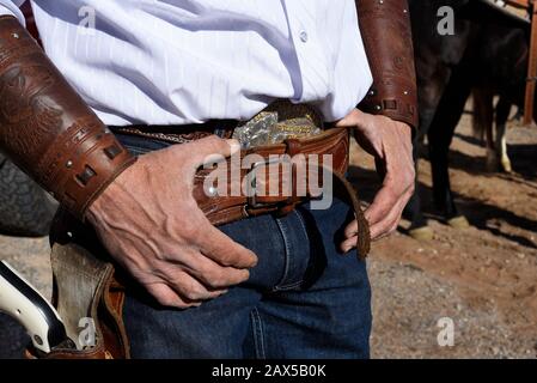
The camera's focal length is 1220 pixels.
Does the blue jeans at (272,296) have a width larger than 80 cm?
No
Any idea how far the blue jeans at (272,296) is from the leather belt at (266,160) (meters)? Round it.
I'd say 0.21 m.
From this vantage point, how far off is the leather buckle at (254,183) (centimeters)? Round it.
Approximately 150 cm.
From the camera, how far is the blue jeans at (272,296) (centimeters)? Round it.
162 cm or so.
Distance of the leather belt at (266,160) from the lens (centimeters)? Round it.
The camera is 151 cm from the leather belt at (266,160).
